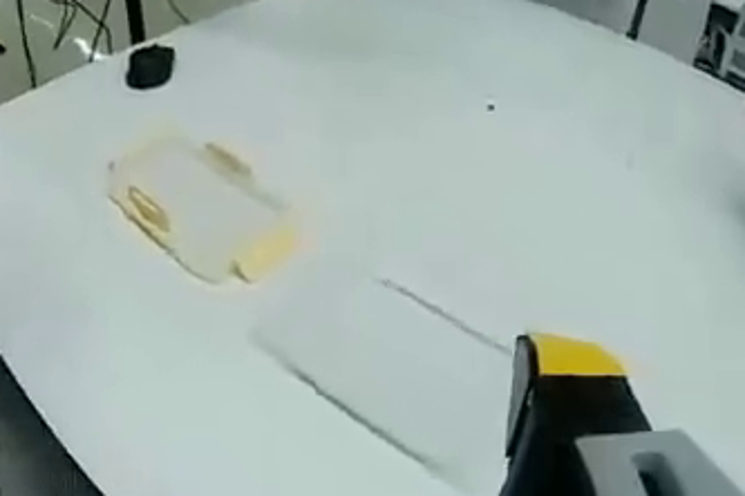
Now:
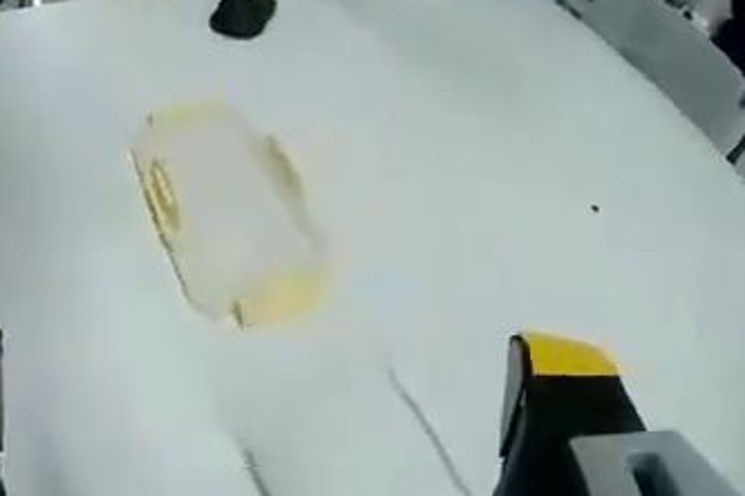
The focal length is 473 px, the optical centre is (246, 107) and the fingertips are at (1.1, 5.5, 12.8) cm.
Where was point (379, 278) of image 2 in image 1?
[338, 214]
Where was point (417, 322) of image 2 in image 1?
[383, 235]
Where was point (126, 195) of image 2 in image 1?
[112, 226]
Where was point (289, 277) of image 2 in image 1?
[269, 238]
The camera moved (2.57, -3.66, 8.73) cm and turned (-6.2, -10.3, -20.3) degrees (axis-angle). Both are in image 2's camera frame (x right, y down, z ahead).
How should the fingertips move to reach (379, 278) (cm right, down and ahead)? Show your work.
Match in image 1: (338, 214)
Lens distortion: too large to triangulate
Depth by eye ~ 31.7 cm
Right of the camera ~ 9.6 cm
Down from the camera ~ 12.4 cm
Offset = (right, down, depth) - fingertips = (9.6, 12.4, 31.7) - (1.1, 5.5, 12.8) = (8.5, 6.9, 18.9) cm
Between the fingers? no
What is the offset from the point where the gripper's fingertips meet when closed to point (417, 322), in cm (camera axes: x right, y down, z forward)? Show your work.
Match in image 1: (383, 235)
Lens distortion: too large to triangulate
Depth by eye ~ 29.0 cm
Right of the camera ~ 11.9 cm
Down from the camera ~ 15.1 cm
Offset = (right, down, depth) - fingertips = (11.9, 15.1, 29.0) - (1.1, 5.5, 12.8) = (10.8, 9.6, 16.2) cm
Between the fingers? no
